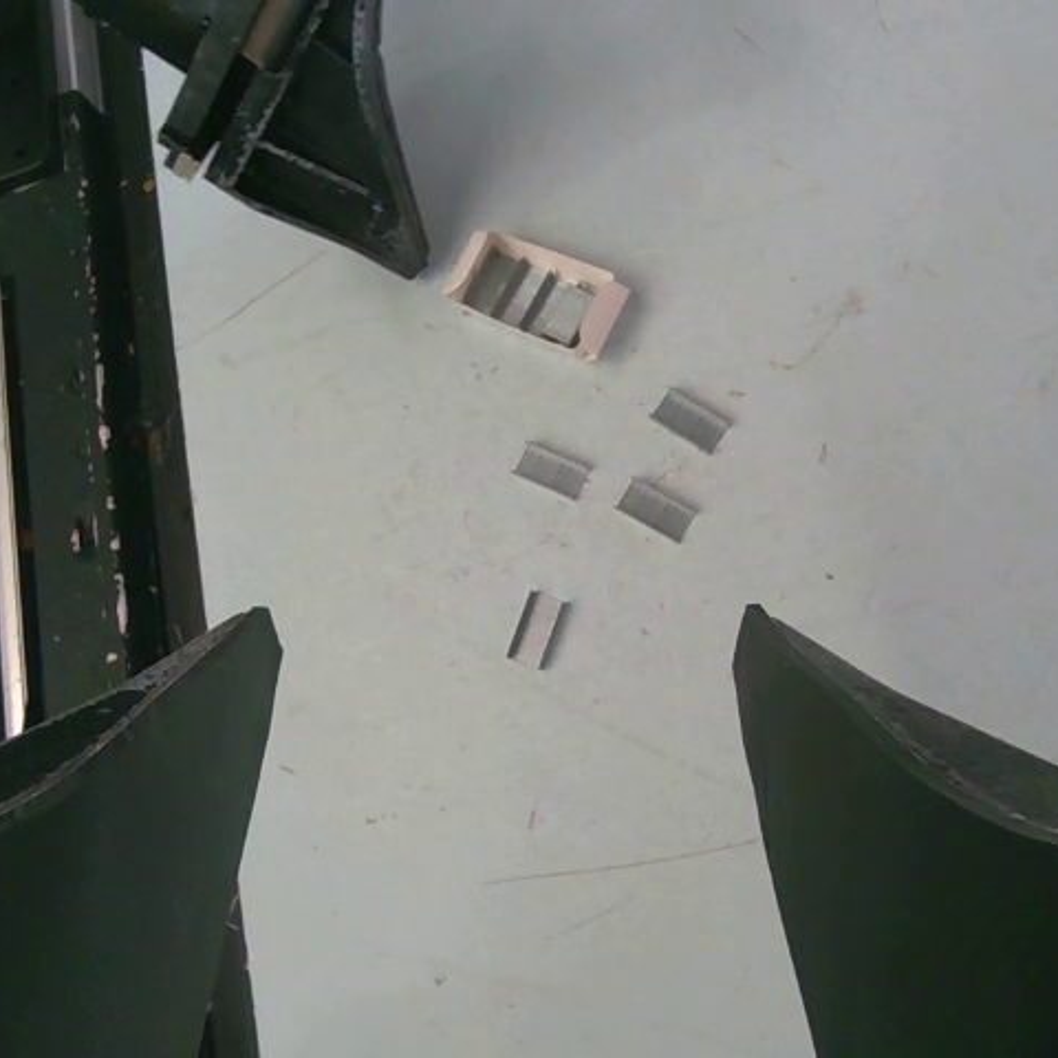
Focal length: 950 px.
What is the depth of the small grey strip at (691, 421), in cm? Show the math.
Actual size ≈ 2.6 cm
Edges: (662, 403), (722, 440)
Size in the image = √((722 - 662)² + (440 - 403)²) = 70 px
Depth = focal length × actual size / size in the image = 950 × 2.6 / 70 = 35.3 cm
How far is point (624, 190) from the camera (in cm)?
37.2
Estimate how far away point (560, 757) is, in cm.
33.3
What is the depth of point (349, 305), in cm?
39.0
